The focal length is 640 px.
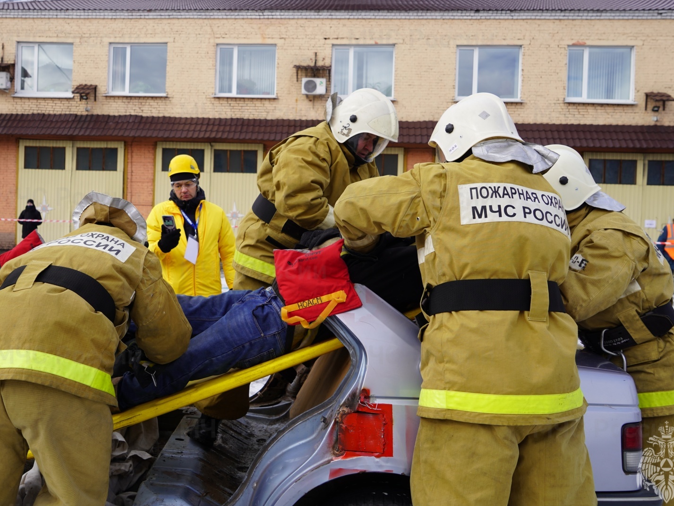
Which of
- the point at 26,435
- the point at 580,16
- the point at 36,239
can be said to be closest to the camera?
the point at 26,435

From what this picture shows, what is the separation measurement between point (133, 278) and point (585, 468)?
177 centimetres

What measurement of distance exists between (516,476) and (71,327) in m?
1.64

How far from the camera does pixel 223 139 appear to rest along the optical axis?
53.2 ft

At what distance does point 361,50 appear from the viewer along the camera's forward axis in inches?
658

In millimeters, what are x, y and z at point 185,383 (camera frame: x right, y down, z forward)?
(-628, 539, 2625)

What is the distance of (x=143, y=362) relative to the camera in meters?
2.70

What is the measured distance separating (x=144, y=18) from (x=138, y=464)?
631 inches

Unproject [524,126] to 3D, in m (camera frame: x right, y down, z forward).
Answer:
(4.74, -3.23, 16.66)

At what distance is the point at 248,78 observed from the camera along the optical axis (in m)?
16.9

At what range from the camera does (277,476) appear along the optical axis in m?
2.36

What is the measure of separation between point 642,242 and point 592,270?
365 millimetres

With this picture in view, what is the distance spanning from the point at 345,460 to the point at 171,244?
2.79 metres

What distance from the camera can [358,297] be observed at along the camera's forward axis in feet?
8.23

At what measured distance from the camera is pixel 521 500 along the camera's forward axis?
2.28 metres

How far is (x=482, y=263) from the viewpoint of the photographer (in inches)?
88.0

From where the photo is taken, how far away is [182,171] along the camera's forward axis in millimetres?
5444

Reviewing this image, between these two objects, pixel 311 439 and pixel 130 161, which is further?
pixel 130 161

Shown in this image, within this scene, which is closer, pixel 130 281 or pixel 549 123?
pixel 130 281

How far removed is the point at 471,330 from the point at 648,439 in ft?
4.76

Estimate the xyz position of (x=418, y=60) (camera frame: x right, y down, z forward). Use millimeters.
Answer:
(2083, -4980, 16592)

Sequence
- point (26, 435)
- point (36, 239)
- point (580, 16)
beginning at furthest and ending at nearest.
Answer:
point (580, 16) > point (36, 239) > point (26, 435)

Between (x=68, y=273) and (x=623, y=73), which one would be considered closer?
(x=68, y=273)
